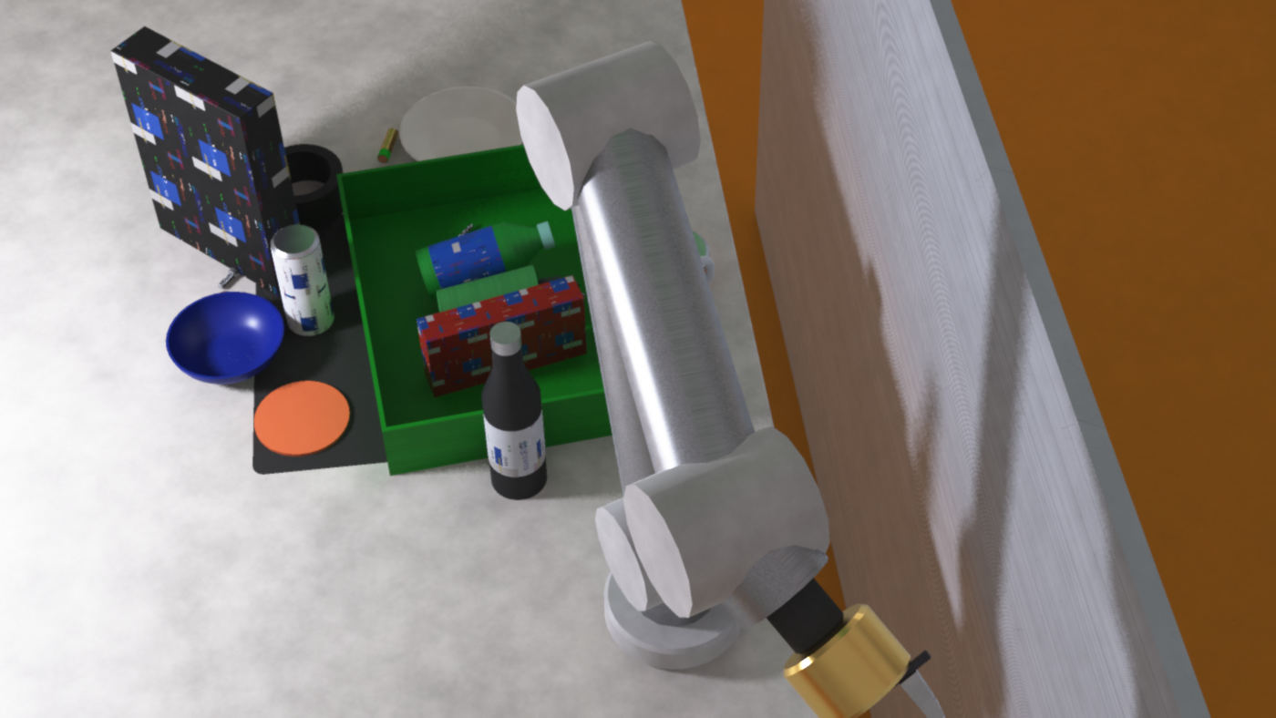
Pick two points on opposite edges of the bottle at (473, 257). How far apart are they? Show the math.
Physical span: about 15.3 cm
Edges: (422, 275), (551, 232)
Span in pixels = sqrt((551 - 422)^2 + (275 - 232)^2) = 136 px
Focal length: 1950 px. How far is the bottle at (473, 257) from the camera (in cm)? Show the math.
Depth = focal length * physical span / span in pixels = 1950 * 15.3 / 136 = 219.4 cm
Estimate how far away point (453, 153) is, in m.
2.41
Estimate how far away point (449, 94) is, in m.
2.46
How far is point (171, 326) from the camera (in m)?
2.18
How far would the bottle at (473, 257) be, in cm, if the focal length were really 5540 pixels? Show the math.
Depth = focal length * physical span / span in pixels = 5540 * 15.3 / 136 = 623.2 cm
